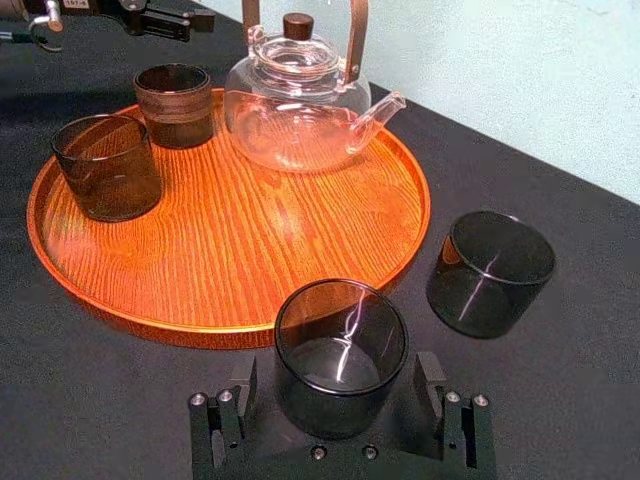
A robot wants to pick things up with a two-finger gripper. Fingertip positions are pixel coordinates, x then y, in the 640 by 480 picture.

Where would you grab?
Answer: [[257, 341], [416, 377]]

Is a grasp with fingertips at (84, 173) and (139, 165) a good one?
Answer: No

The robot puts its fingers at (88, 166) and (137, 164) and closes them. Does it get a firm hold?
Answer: No

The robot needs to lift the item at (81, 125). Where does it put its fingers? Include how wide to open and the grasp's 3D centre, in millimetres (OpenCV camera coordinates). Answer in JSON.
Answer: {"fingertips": [[50, 182], [168, 157]], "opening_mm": 87, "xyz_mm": [-166, -61, 309]}

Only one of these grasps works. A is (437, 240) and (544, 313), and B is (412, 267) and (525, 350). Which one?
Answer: A

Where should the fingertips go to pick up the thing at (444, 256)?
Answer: [[427, 245], [551, 307]]

